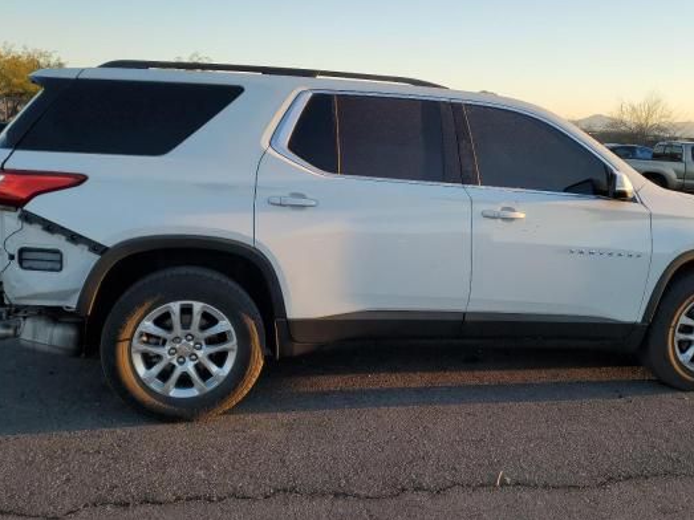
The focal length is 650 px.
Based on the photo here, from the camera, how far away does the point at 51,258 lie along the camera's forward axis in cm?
350

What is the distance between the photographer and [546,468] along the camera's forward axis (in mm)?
3203

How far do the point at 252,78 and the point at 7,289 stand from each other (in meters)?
1.79

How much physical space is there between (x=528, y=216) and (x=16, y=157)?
286 cm

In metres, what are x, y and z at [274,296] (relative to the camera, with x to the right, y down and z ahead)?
(-0.41, 0.21, 3.70)

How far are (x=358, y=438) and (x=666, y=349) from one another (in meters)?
2.14

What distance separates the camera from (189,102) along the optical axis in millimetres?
3692

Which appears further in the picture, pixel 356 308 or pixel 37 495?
pixel 356 308

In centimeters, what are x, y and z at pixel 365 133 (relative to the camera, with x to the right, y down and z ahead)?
(11, -75, 382)

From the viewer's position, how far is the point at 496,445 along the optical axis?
3.43m

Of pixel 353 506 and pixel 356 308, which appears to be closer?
pixel 353 506

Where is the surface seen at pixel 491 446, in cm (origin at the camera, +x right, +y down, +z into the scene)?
(77, 99, 341)

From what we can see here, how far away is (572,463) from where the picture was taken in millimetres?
3256

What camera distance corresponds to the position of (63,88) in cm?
362

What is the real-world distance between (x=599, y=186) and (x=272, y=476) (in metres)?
2.59

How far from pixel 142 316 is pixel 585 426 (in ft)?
8.42

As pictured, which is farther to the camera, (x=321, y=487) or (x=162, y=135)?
(x=162, y=135)

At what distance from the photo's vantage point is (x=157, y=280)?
3.57 meters

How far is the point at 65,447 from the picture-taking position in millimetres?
3367

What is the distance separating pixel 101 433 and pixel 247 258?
3.98 ft

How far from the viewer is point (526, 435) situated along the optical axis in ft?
11.6
